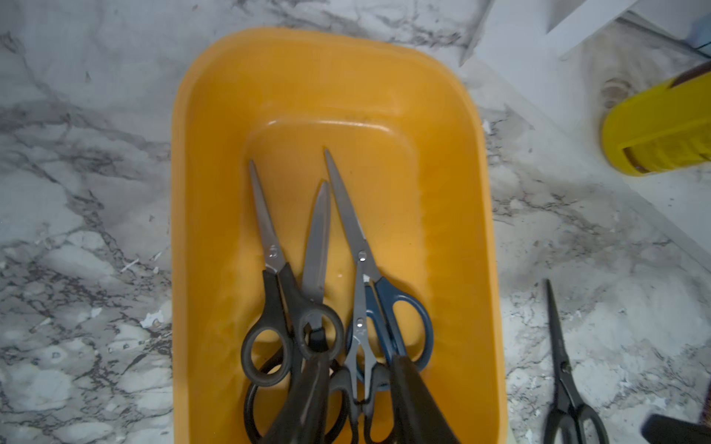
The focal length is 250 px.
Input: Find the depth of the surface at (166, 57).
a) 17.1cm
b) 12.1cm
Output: a
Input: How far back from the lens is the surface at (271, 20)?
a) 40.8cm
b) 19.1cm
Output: b
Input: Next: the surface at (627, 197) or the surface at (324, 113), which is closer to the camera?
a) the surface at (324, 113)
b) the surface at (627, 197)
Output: a
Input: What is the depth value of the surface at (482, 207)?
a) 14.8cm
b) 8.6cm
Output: a
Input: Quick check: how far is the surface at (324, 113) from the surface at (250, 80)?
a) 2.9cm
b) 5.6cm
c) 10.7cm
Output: b
